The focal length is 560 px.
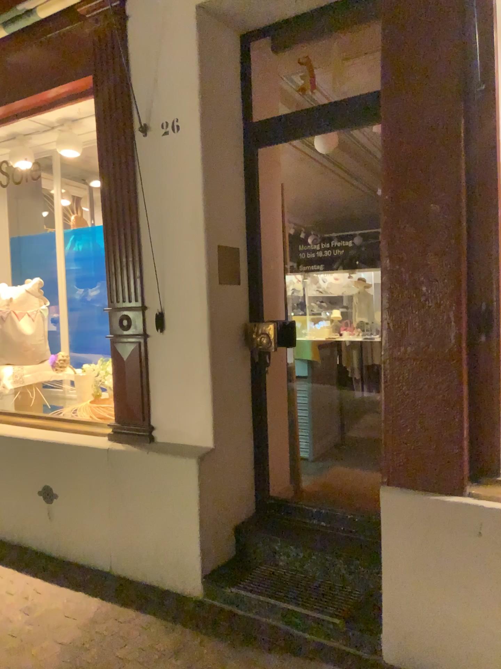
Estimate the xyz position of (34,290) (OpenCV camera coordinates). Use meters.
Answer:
(-1.66, -0.28, 4.28)

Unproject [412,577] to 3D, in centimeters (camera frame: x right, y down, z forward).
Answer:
(62, 95, 212)

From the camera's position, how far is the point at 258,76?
127 inches

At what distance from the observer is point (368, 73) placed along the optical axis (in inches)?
143

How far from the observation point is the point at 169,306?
9.59 feet

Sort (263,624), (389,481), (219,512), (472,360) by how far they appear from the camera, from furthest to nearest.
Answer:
1. (219,512)
2. (263,624)
3. (389,481)
4. (472,360)

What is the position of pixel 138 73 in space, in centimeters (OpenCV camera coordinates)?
(-59, -134, 295)

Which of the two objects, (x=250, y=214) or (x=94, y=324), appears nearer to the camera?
(x=250, y=214)

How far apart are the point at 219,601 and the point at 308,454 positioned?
173 centimetres

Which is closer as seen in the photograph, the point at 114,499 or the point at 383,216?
the point at 383,216

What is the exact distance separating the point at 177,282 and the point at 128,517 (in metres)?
1.28

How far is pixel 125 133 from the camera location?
302 cm

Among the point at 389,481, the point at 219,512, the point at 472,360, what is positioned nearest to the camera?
the point at 472,360

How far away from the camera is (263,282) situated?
10.4ft

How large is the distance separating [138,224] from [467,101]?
173 centimetres

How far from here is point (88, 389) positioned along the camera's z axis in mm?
3828

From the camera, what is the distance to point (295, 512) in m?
3.06

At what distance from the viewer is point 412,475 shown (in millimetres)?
2133

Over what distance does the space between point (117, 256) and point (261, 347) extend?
37.5 inches

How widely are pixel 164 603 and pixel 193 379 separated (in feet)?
3.55

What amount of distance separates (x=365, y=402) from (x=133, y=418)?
8.10ft

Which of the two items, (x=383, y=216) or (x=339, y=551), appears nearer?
(x=383, y=216)

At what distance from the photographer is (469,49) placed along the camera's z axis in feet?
6.66
